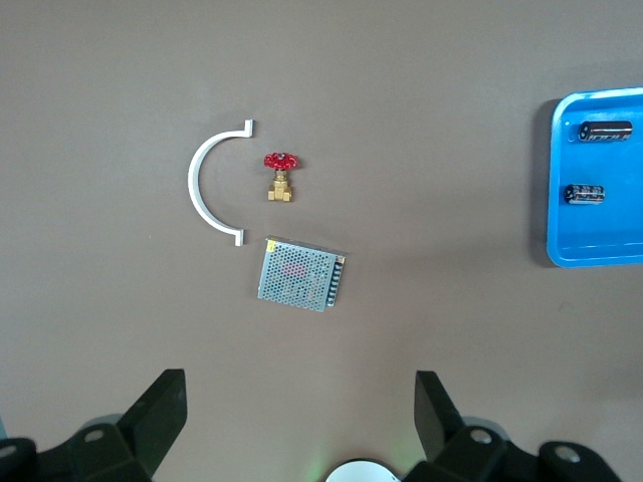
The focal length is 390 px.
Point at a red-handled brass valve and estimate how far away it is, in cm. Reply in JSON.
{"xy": [279, 161], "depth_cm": 58.7}
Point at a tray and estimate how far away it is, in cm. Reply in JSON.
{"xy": [601, 235], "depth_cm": 62.8}
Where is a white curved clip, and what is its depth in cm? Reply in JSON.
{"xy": [195, 166], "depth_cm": 61.2}
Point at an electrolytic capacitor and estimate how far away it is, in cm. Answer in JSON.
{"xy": [577, 193], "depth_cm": 59.6}
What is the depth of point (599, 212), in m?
0.62
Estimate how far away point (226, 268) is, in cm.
66.0
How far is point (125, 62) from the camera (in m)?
0.60
